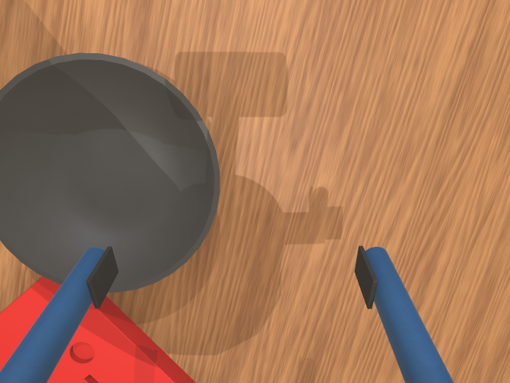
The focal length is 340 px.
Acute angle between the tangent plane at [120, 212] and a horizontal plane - 0 deg
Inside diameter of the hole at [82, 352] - 0.015 meters
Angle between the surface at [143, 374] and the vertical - 90 deg
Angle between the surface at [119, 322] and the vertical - 0 deg
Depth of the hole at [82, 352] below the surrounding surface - 0.004 meters
